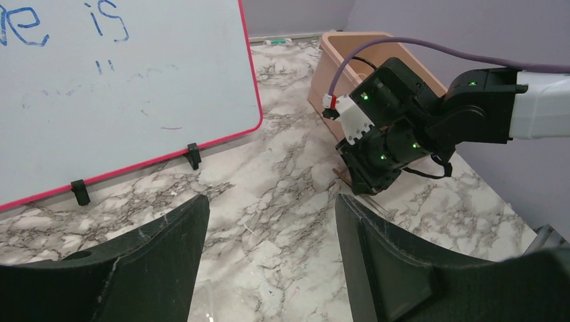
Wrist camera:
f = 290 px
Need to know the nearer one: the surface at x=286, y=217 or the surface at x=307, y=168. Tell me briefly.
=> Pretty sure it's the surface at x=286, y=217.
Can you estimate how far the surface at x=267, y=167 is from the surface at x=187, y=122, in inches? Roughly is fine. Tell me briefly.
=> It comes to 6 inches.
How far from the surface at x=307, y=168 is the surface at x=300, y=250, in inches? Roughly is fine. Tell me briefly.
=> It's about 6 inches.
